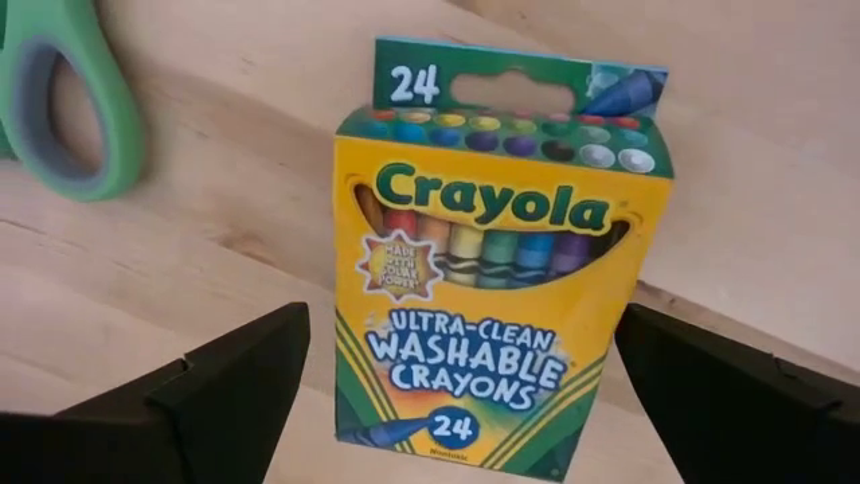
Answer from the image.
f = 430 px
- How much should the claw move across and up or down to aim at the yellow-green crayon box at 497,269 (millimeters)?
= 3 to the right, 17 up
